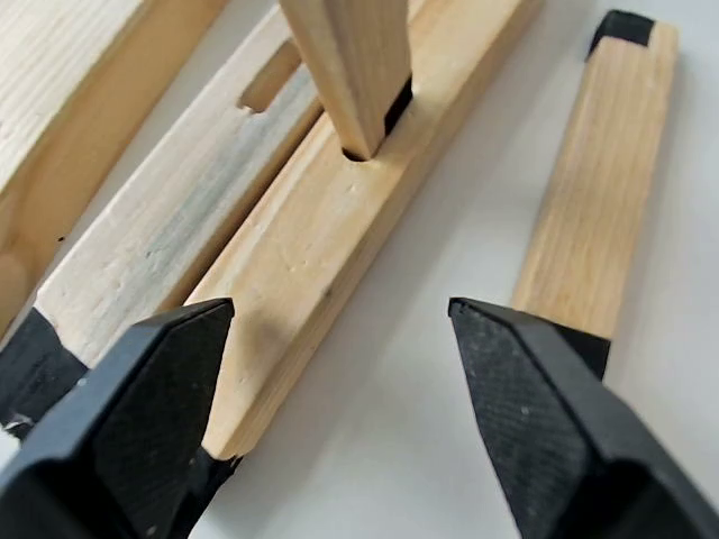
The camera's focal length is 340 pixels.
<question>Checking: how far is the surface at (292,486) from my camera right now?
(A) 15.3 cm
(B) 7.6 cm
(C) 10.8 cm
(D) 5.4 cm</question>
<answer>C</answer>
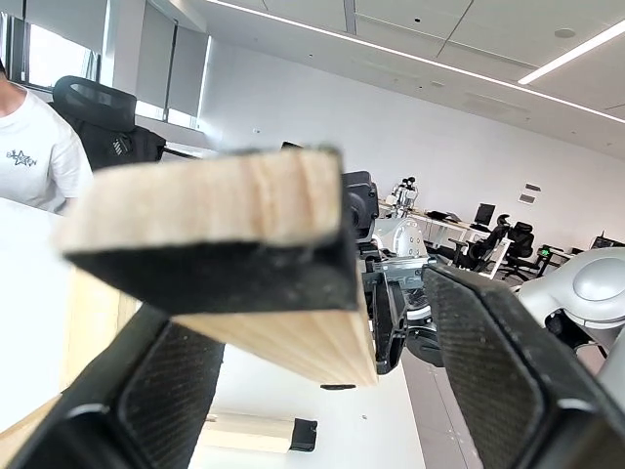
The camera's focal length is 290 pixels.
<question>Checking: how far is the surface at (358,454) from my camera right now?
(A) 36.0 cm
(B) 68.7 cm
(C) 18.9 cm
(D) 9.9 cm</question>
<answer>A</answer>
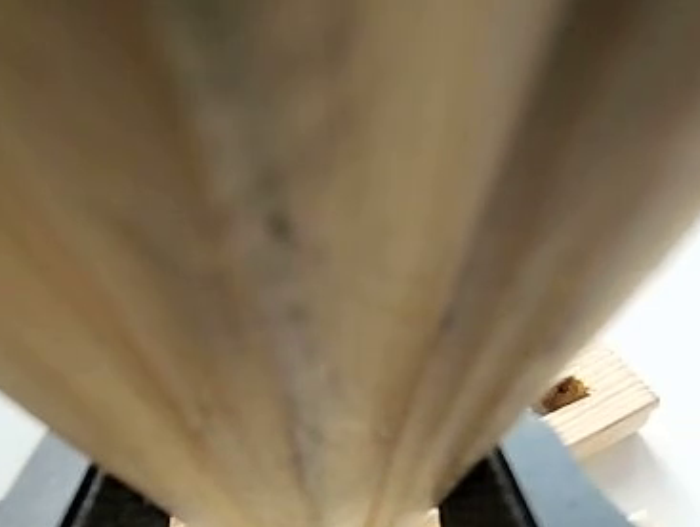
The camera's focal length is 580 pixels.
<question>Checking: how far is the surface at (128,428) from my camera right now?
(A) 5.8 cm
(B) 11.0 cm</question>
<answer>A</answer>
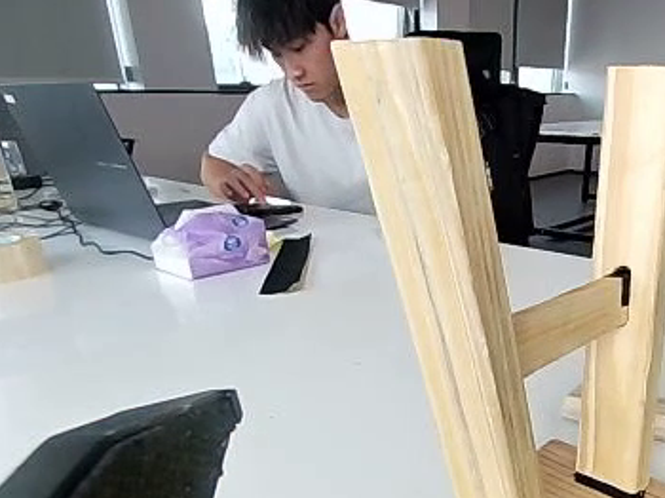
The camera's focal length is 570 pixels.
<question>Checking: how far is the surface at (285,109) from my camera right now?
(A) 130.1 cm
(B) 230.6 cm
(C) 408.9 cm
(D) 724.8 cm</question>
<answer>A</answer>
